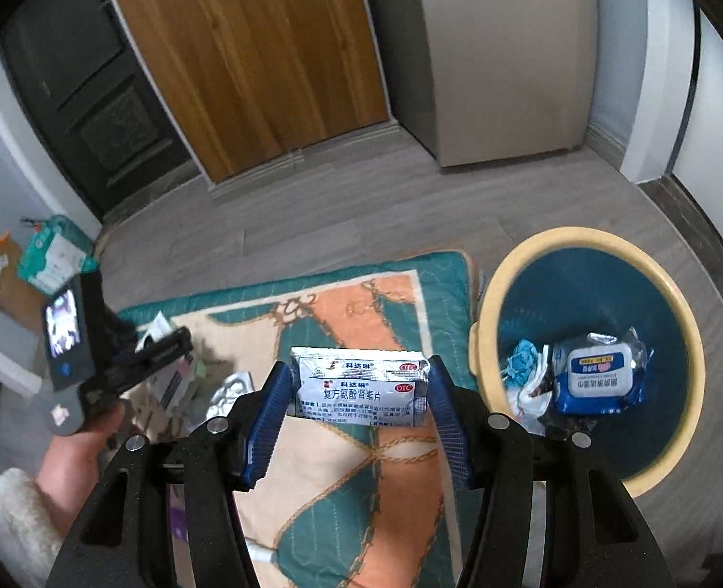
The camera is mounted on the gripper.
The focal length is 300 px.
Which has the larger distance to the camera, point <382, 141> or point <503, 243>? Point <382, 141>
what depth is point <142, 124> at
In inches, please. Roughly 36 inches
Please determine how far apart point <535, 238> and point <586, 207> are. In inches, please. Roughly 22 inches
